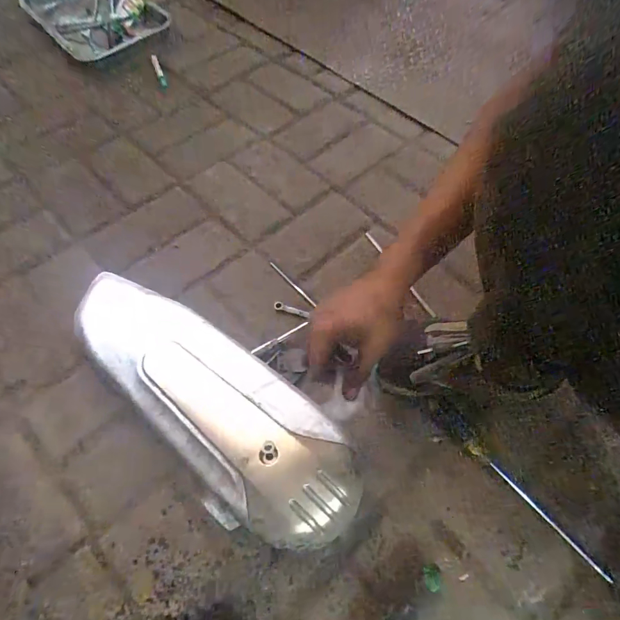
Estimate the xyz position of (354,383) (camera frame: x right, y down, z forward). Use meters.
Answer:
(0.050, 0.082, 0.452)

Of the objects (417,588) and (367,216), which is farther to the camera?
(367,216)

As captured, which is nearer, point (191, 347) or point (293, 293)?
point (191, 347)

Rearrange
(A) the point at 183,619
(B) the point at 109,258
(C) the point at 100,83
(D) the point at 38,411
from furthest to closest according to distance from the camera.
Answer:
1. (C) the point at 100,83
2. (B) the point at 109,258
3. (D) the point at 38,411
4. (A) the point at 183,619

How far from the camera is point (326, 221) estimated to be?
2.369 feet

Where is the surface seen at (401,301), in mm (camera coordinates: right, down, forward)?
(100, -9, 441)

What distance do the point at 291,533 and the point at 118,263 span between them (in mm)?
521

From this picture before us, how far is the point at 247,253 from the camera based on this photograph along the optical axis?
27.18 inches

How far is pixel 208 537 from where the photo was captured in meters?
0.483

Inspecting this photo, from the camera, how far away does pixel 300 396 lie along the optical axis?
1.748ft

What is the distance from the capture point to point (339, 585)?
478 millimetres

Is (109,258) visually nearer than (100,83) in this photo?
Yes

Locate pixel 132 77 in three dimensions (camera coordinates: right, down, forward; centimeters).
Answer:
(-43.3, -56.7, 99.2)

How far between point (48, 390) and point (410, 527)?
0.523m

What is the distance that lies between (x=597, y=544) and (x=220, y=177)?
0.789m

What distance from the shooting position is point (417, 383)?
21.40 inches

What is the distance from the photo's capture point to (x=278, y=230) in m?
0.718

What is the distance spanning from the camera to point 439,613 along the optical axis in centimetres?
47.2

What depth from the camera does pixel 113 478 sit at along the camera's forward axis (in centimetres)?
51.3

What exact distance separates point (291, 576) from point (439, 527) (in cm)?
19.4

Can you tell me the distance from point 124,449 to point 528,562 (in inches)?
20.64

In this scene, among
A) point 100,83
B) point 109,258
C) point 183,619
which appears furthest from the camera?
point 100,83

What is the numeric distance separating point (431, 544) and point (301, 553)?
0.533 ft
